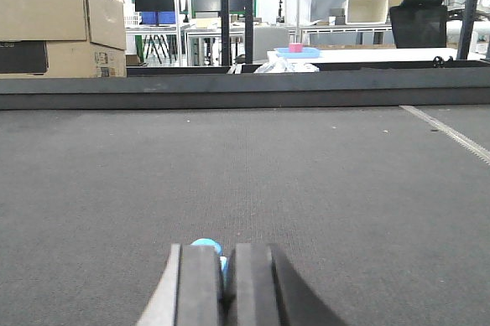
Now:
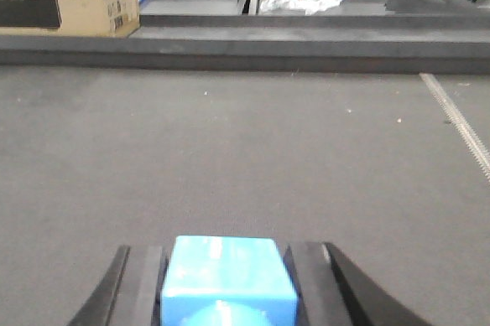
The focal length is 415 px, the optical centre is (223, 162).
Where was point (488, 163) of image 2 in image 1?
[484, 154]
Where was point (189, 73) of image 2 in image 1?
[172, 110]
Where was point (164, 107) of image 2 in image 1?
[146, 130]
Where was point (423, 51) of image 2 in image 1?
[400, 82]
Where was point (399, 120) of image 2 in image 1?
[386, 131]
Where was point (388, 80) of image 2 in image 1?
[370, 110]
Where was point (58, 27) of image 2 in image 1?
[44, 72]
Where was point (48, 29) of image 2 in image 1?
[34, 74]
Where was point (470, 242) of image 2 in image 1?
[481, 205]
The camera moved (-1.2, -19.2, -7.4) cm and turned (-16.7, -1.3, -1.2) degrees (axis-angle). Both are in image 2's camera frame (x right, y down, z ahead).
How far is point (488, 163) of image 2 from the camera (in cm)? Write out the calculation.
Match in image 1: (484, 154)
Lens distortion: small
With the camera's turn undone = (484, 154) rotated by (16.7, 1.3, 1.2) degrees = (512, 34)
Disparity in y = 34 - 163 = -129 px
Pixels from centre = 34 - 162 = -128 px
Depth = (focal length * move down - pixels from centre * move ahead) / disparity = (415 * (-19.2) - (-128) * (-7.4)) / (-129) = (-7968 - 947.2) / (-129) = -8915.2 / (-129) = 69.1 cm
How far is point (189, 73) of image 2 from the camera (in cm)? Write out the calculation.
Match in image 1: (172, 110)
Lens distortion: small
With the camera's turn undone = (172, 110) rotated by (16.7, 1.3, 1.2) degrees = (180, -22)
Disparity in y = -22 - 73 = -95 px
Pixels from centre = -22 - 162 = -184 px
Depth = (focal length * move down - pixels from centre * move ahead) / disparity = (415 * (-19.2) - (-184) * (-7.4)) / (-95) = (-7968 - 1361.6) / (-95) = -9329.6 / (-95) = 98.2 cm
